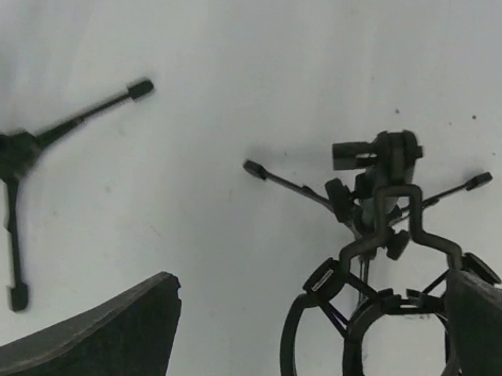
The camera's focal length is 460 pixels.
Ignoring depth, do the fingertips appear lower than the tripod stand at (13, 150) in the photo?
Yes.
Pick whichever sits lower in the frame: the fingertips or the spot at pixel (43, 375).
In the frame, the spot at pixel (43, 375) appears lower than the fingertips.
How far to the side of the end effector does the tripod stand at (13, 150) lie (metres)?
My estimate is 0.232 metres to the left.
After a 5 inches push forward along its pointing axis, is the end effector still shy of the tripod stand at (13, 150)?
Yes
